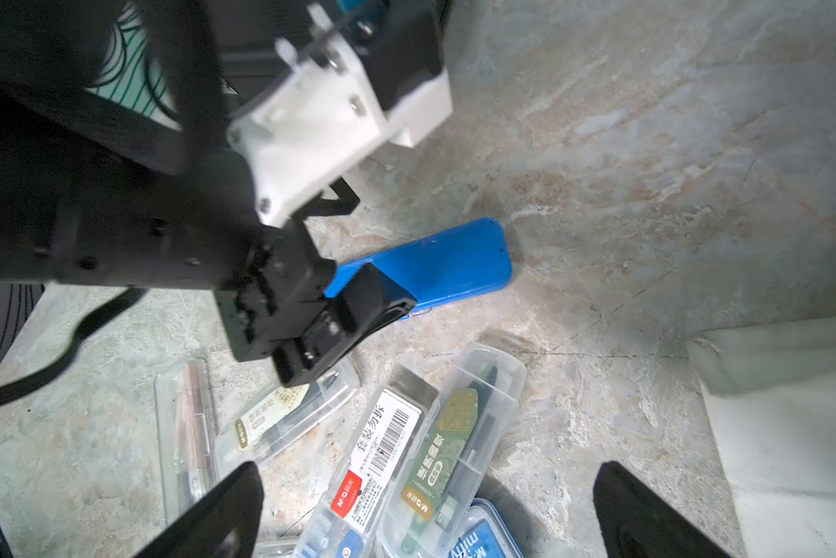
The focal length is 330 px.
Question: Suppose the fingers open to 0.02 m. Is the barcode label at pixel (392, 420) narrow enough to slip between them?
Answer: No

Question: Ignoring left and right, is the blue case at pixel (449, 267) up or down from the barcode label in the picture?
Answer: Up

